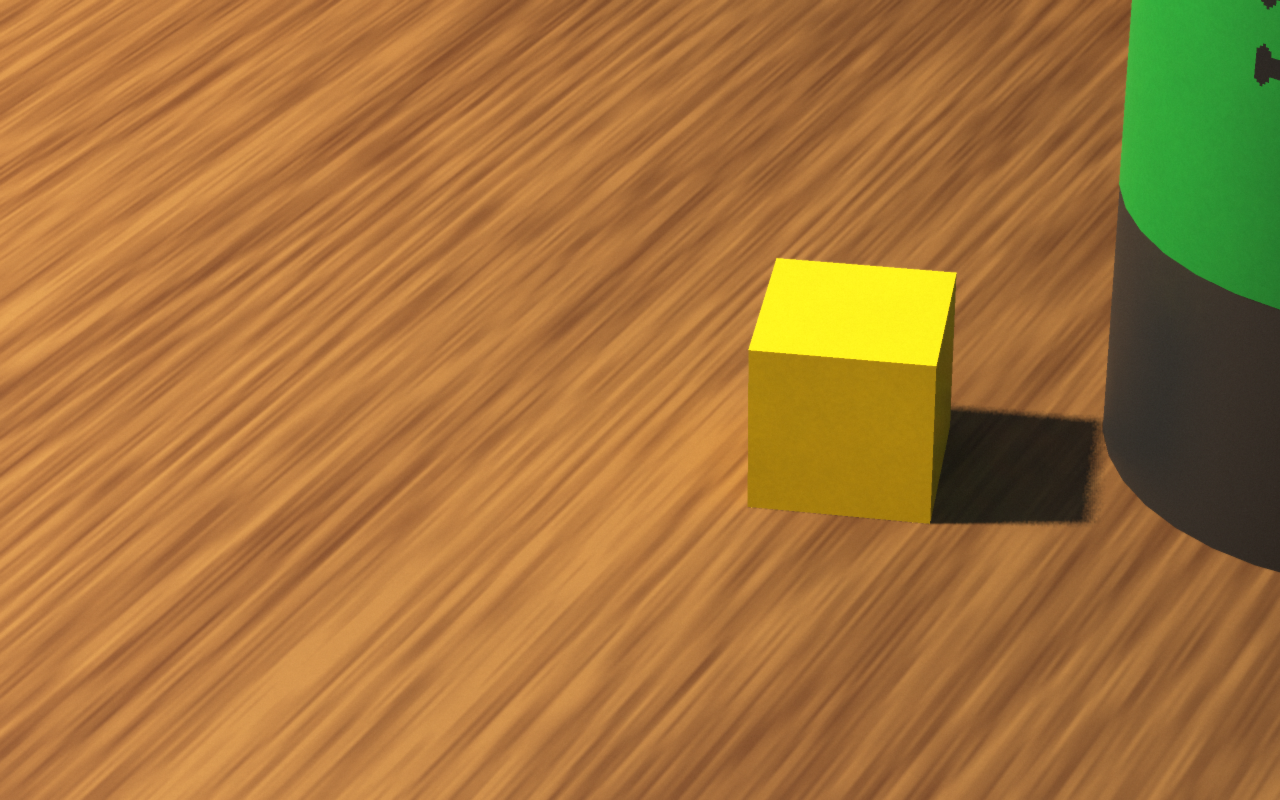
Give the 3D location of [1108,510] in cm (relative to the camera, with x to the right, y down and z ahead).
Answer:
(6.5, 1.5, 47.5)

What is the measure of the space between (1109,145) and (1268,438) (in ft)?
0.405

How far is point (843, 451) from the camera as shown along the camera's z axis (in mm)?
469

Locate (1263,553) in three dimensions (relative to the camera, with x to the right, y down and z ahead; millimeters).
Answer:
(84, 21, 462)

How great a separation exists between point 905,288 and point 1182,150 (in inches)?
1.94

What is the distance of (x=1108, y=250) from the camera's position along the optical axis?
53.7 cm

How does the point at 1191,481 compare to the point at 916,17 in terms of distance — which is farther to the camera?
the point at 916,17

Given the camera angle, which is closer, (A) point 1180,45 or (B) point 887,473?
(A) point 1180,45

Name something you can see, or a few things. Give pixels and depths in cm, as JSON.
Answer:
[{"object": "block", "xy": [850, 390], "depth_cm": 46.4}]

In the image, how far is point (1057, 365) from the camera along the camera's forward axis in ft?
1.667

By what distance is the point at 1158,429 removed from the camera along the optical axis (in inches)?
18.43

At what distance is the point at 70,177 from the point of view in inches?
22.11

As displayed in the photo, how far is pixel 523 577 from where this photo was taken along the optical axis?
1.520 feet

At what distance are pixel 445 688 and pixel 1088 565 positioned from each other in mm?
89

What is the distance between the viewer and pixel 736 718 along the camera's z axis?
0.436 metres

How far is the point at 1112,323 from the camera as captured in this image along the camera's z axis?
1.577ft

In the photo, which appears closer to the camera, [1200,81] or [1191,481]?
[1200,81]

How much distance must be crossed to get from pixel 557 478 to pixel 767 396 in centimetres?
3.5
